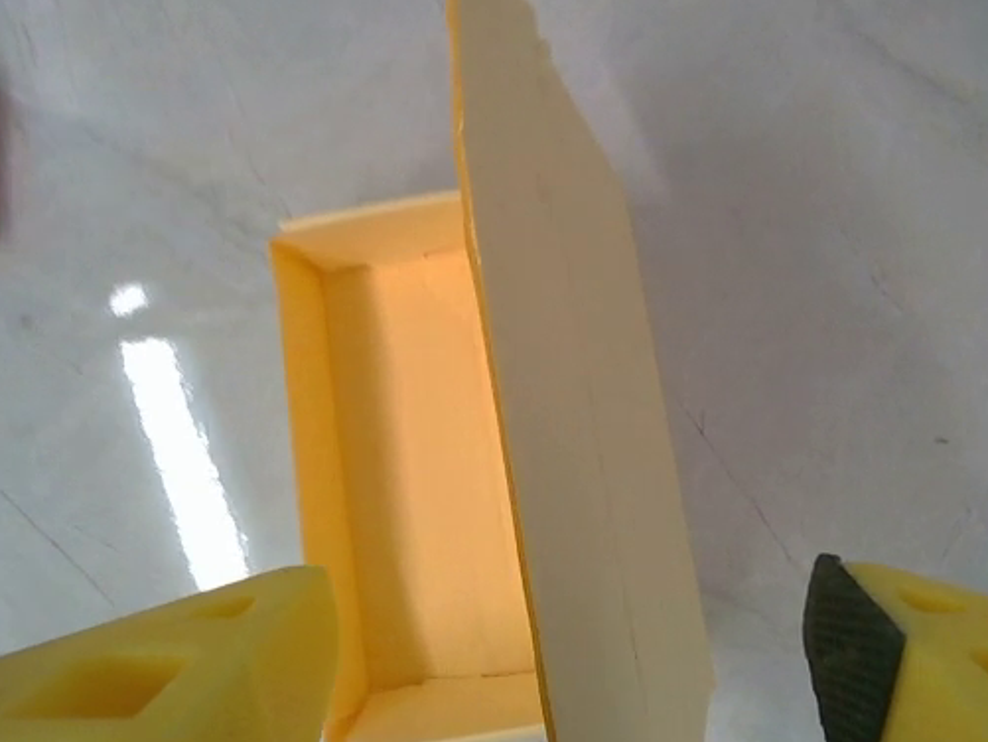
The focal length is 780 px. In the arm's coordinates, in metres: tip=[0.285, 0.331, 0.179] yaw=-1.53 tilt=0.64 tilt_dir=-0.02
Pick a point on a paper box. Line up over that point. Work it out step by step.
Paper box: at (490, 498)
Spot straight below the gripper: (550, 512)
Gap right in the image ~ -0.021 m
Gap up in the image ~ 0.005 m
Image right, in the arm's axes = (cos(yaw), sin(yaw)) = (cos(-1.53), sin(-1.53)) = (0.041, -0.999)
Image up, in the arm's axes = (-sin(yaw), cos(yaw)) = (0.999, 0.041)
Move = gap right * image right + gap up * image up = -0.021 * (0.041, -0.999) + 0.005 * (0.999, 0.041) = (0.004, 0.021) m
New position = tip + move = (0.285, 0.331) + (0.004, 0.021) = (0.289, 0.352) m
Distance to move = sqrt(0.004**2 + 0.021**2) = 0.021 m
Lined up before the move (within 0.02 m)? 0.021 >= 0.02, so no
